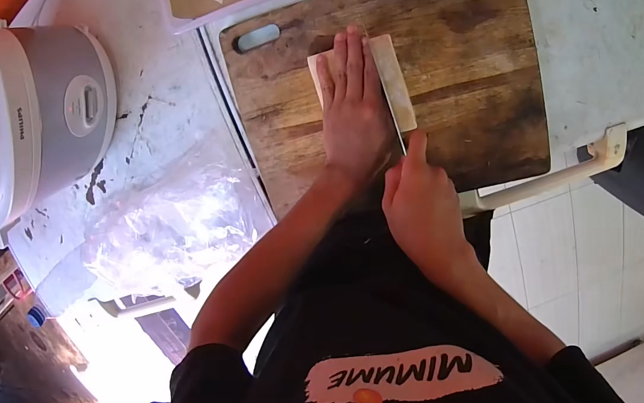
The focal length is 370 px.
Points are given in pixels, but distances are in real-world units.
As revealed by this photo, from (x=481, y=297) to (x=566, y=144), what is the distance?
294 mm

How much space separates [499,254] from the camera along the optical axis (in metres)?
1.479

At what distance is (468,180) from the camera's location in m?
0.466

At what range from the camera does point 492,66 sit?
39.8 centimetres

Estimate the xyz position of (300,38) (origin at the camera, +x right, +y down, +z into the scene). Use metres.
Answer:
(-0.032, -0.201, 0.420)

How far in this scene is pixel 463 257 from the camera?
12.62 inches

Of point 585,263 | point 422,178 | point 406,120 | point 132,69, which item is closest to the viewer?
point 422,178

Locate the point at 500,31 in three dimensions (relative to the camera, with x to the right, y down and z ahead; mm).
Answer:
(212, -215, 376)

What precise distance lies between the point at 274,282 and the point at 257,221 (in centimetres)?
16.3

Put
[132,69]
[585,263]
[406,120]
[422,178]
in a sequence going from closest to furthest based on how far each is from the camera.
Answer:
[422,178], [406,120], [132,69], [585,263]

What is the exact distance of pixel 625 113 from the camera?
0.393 meters

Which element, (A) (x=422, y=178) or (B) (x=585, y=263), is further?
(B) (x=585, y=263)

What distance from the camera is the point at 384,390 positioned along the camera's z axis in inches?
8.55

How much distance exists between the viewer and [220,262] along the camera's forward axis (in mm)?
556

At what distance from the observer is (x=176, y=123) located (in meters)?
0.503

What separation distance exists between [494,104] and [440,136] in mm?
83

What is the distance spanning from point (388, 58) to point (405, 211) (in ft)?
0.577

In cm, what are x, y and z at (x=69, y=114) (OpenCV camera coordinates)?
(-33.4, -11.0, 37.8)

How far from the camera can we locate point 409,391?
214 mm

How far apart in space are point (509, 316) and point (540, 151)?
243 millimetres

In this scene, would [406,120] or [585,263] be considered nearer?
[406,120]

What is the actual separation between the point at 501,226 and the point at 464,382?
1.371 meters

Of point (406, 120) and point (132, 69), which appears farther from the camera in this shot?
point (132, 69)
